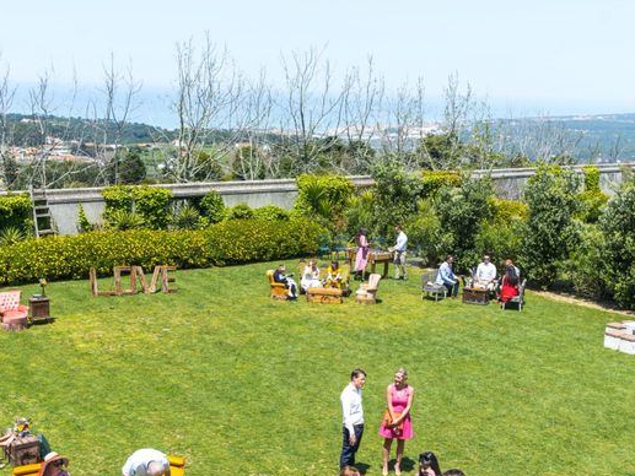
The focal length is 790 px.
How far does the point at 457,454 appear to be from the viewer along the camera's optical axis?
11728 mm

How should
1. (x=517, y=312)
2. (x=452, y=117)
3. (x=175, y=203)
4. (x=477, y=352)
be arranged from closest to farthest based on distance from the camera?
(x=477, y=352) → (x=517, y=312) → (x=175, y=203) → (x=452, y=117)

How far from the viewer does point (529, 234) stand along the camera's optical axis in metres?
22.2

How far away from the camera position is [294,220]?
26784 mm

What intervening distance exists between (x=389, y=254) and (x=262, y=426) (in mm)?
11378

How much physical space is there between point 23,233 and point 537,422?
15.7 metres

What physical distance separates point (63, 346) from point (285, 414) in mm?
5296

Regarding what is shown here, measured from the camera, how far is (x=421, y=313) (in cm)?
1931

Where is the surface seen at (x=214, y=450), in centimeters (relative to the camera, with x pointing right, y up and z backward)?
(-147, -304, -1137)

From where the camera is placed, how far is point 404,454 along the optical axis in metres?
11.7

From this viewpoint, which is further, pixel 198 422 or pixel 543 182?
pixel 543 182

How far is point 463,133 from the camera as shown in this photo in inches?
2258

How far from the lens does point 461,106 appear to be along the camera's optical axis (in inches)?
2302

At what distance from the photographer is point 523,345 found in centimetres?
1707

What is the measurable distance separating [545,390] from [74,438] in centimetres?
820

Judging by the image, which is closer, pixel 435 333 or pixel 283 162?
pixel 435 333

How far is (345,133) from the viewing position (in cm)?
5451

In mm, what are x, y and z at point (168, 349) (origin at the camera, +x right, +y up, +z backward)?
(-2962, -2214, -15812)

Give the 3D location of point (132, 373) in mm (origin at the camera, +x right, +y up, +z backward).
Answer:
(-3349, -2450, -14327)

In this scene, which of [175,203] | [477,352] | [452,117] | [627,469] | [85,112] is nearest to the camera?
[627,469]

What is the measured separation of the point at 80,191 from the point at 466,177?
11.8 m

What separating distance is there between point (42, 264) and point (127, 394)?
837cm
